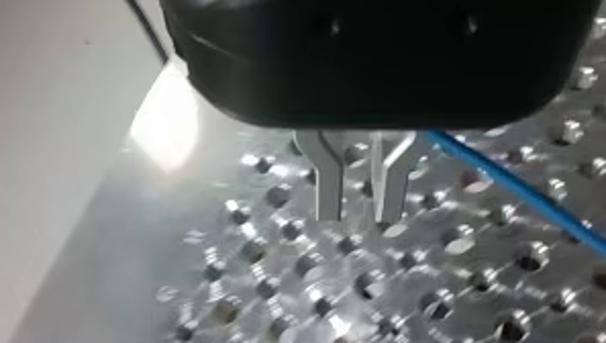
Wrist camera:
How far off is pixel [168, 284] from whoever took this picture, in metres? It's 0.21 m away.
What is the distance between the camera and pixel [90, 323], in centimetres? About 21 cm.
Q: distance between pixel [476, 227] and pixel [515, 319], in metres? approx 0.03 m
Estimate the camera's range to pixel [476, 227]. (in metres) The depth is 0.18 m.
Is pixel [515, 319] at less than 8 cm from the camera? No.
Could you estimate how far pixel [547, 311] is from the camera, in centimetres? Roughly 16 cm.
